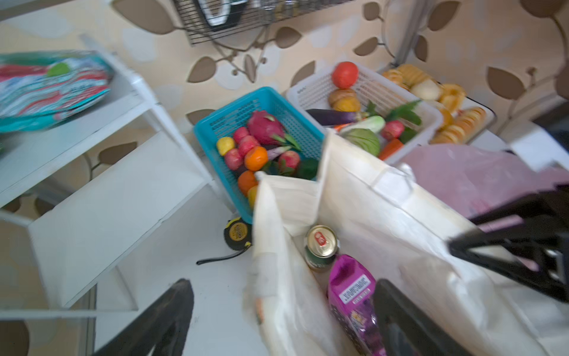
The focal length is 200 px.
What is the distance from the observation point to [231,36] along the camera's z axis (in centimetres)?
48.0

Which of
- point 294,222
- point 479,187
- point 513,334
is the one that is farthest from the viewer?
point 479,187

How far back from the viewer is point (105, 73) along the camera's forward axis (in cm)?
24.0

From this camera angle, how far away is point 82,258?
13.07 inches

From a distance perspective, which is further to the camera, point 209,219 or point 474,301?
point 209,219

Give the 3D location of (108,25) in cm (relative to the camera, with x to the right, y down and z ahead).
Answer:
(-33.0, -26.9, 37.4)

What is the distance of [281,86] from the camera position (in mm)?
641

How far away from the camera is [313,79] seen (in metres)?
0.613

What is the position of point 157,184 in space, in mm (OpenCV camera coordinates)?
(-249, 13, 391)

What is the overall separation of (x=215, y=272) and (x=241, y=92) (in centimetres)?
46.1

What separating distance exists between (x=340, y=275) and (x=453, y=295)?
0.462 feet

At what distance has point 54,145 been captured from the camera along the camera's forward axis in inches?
8.53

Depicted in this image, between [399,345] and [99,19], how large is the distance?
0.583 m

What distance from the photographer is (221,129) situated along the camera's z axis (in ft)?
1.986

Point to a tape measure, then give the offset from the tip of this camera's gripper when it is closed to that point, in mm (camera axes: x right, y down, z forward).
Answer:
[237, 234], offset (-105, 72, 362)

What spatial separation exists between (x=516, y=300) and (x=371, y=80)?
55.4 centimetres

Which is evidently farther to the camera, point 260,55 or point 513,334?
point 260,55

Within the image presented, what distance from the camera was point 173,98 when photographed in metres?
0.515
